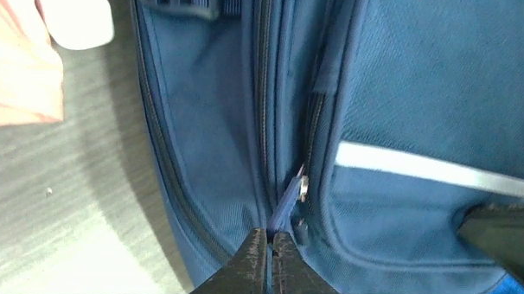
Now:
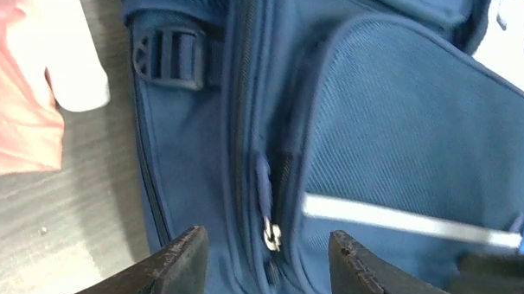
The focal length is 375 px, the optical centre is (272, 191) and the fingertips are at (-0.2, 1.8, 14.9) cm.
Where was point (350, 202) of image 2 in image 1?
[389, 151]
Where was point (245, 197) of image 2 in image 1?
[271, 143]
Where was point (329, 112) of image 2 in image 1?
[370, 43]
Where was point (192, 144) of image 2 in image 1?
[208, 86]
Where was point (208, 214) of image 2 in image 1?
[230, 165]
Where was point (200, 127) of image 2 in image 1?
[216, 67]
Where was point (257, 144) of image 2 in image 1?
[285, 82]
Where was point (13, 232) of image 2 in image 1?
[14, 193]
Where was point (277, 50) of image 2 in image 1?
out of view
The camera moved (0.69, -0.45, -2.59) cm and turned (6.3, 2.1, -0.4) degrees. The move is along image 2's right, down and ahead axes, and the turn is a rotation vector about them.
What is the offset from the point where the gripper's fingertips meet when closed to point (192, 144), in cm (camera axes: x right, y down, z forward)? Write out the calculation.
Same point in image 1: (208, 86)
Lens distortion: small
Corrected for the turn = (208, 86) rotated by (-6.3, -2.1, 0.4) degrees = (196, 128)
Parallax in y = 128 - 144 = -16 px
Pixels from centre = 128 - 191 = -63 px
Depth = (focal length · move down - pixels from centre · move ahead) / parallax = (375 · (-0.45) - (-63) · (-2.59)) / (-16) = (-168.75 - 163.17) / (-16) = -331.92 / (-16) = 20.7 cm
Right of the camera = (x - centre x) · depth / focal length = (192 - 272) · 20.7 / 375 = -4.4 cm
Down from the camera = (y - centre y) · depth / focal length = (144 - 191) · 20.7 / 375 = -2.6 cm
From the fingertips = (right, down, depth) - fingertips = (-4.4, -2.6, 20.7) - (-0.2, 1.8, 14.9) = (-4.2, -4.4, 5.8) cm
Between the fingers? no
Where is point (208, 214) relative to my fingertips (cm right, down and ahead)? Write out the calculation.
Same point in image 1: (230, 165)
Lens distortion: small
Corrected for the turn = (230, 165) rotated by (-6.3, -2.1, 0.4) degrees = (216, 206)
Parallax in x = 216 - 208 = 8 px, too small to triangulate
Estimated depth ≈ 19.6 cm
Right of the camera = (x - centre x) · depth / focal length = (208 - 272) · 19.6 / 375 = -3.3 cm
Down from the camera = (y - centre y) · depth / focal length = (214 - 191) · 19.6 / 375 = 1.2 cm
From the fingertips = (right, down, depth) - fingertips = (-3.3, 1.2, 19.6) - (-0.2, 1.8, 14.9) = (-3.1, -0.6, 4.7) cm
Between the fingers? no
